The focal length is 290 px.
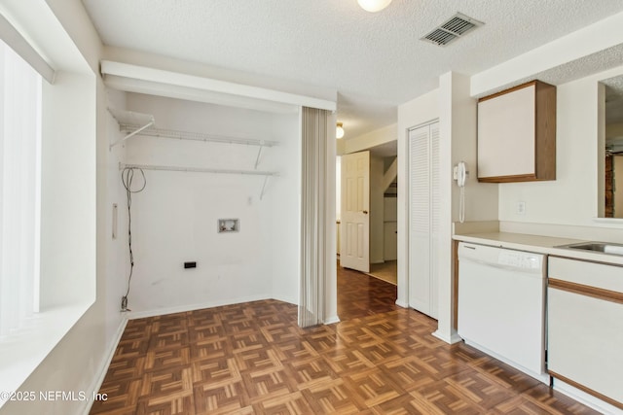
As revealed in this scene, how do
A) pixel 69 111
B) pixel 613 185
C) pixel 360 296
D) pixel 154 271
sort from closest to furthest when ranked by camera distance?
pixel 69 111 → pixel 613 185 → pixel 154 271 → pixel 360 296

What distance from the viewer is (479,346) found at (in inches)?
95.2

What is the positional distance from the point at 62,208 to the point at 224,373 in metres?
1.56

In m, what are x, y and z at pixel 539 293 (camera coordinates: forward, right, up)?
(1.97, 1.58, -0.59)

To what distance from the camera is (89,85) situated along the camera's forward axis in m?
1.95

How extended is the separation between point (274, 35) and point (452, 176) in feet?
6.24

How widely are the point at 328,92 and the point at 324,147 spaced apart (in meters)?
0.60

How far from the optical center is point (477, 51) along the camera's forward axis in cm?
228

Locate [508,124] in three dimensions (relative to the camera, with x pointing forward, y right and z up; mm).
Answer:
(2484, 1716, 720)

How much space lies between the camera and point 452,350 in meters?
2.44

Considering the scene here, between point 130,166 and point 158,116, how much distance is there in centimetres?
65

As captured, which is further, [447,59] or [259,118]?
[259,118]

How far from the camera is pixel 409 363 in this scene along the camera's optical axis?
222cm

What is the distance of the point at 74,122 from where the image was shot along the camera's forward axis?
185cm

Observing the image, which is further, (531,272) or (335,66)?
(335,66)

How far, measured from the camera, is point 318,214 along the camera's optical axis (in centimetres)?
295

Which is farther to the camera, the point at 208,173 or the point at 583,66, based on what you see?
the point at 208,173

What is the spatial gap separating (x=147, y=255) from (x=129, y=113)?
1538mm

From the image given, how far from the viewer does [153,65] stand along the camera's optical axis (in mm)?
2377

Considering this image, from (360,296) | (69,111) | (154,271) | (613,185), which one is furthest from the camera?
(360,296)

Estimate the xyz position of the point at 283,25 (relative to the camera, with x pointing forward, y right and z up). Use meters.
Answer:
(1.96, -0.19, 1.25)

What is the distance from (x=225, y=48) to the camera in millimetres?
2264

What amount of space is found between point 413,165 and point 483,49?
1360mm
